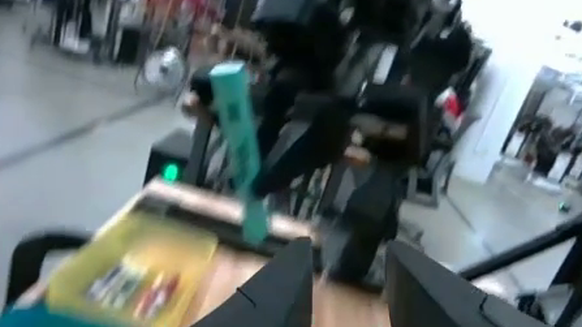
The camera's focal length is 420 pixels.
lateral correction for the slight tilt at column 235, row 145 = Left
range to the slight tilt at column 235, row 145 = 0.26 meters
